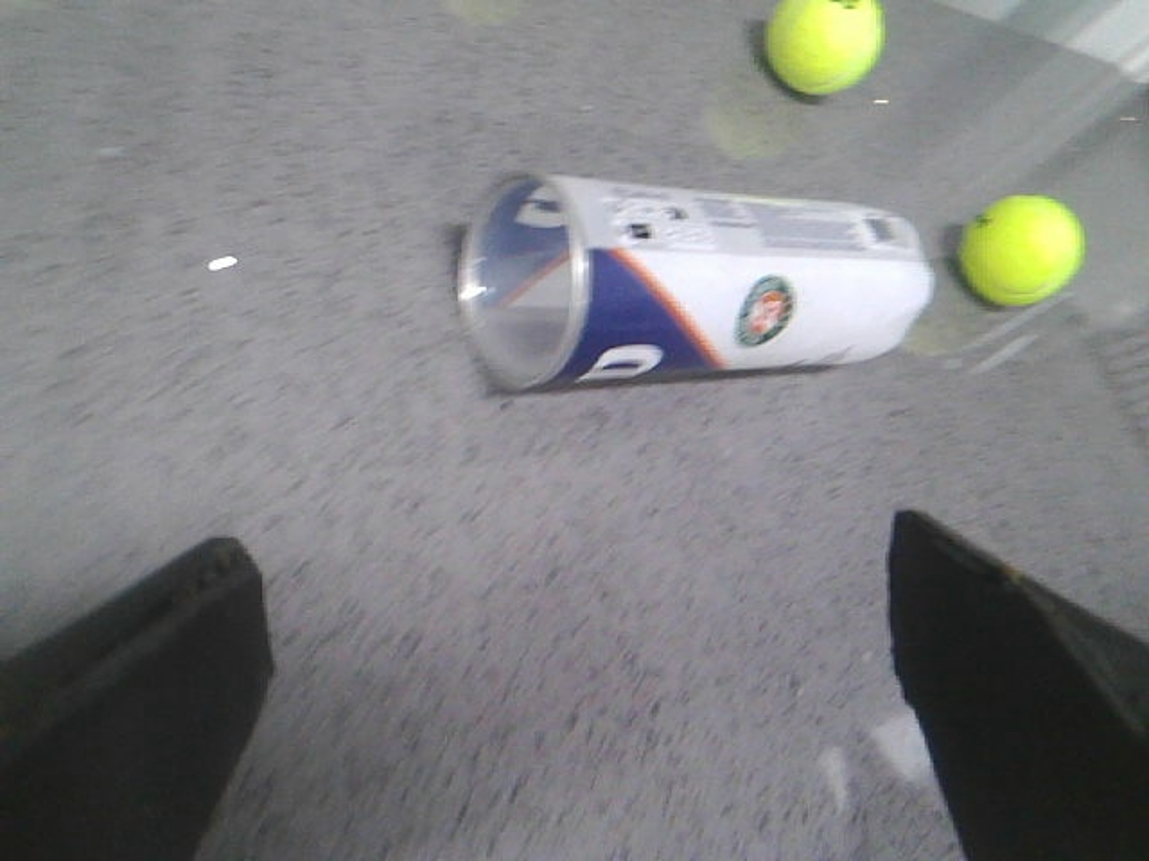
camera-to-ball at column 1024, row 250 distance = 52.3 cm
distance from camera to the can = 28.6 cm
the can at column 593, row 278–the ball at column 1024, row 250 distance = 35.3 cm
